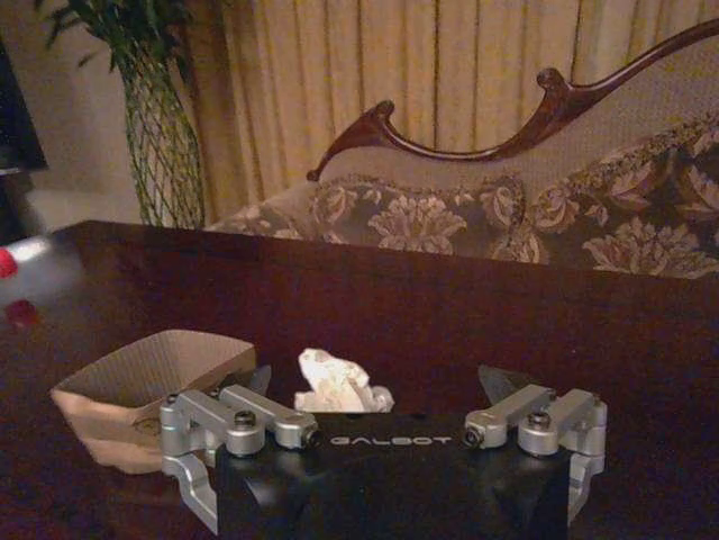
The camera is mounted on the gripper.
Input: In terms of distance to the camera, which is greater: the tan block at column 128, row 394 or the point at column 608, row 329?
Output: point at column 608, row 329
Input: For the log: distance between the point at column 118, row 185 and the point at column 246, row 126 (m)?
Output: 0.91
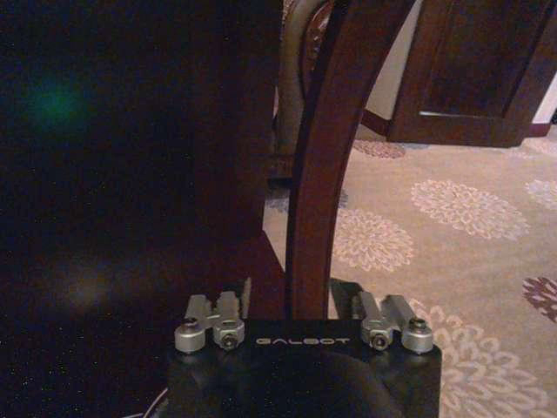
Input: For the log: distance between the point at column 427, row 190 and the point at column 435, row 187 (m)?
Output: 0.06
